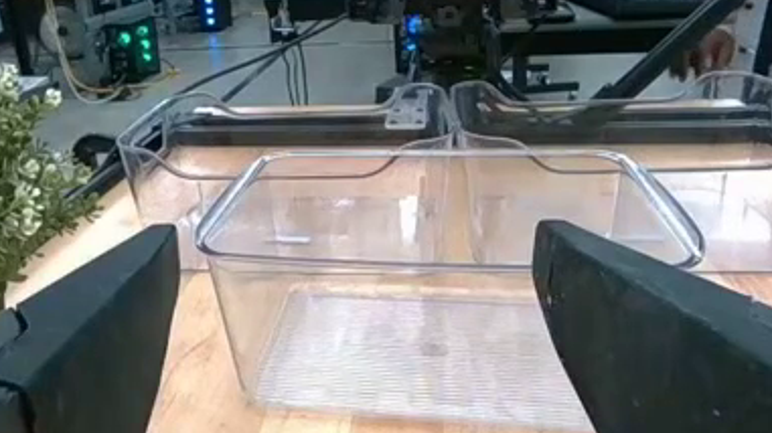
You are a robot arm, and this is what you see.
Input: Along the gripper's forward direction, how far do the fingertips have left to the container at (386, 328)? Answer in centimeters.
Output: 25.0 cm.
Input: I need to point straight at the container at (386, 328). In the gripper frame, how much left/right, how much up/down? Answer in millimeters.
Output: Move the gripper 46 mm to the right and 204 mm down.
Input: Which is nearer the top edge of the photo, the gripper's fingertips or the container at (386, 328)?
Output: The gripper's fingertips are nearer the top of the photo than the container at (386, 328).
